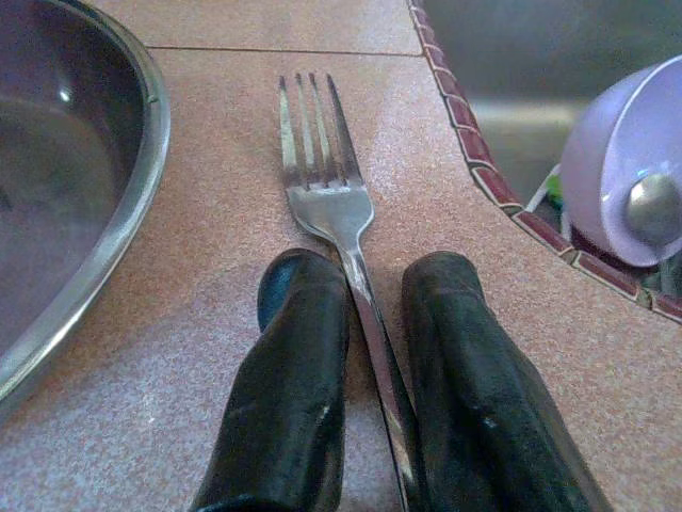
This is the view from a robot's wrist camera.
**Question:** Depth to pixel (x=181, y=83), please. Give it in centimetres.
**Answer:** 16.3 cm

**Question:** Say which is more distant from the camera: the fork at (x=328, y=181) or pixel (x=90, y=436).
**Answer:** the fork at (x=328, y=181)

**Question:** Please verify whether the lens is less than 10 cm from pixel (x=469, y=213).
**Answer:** no

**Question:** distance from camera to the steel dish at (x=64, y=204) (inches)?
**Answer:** 4.5 in

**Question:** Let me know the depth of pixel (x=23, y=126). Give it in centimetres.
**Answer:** 12.5 cm

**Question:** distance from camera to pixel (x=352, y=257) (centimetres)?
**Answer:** 11.4 cm

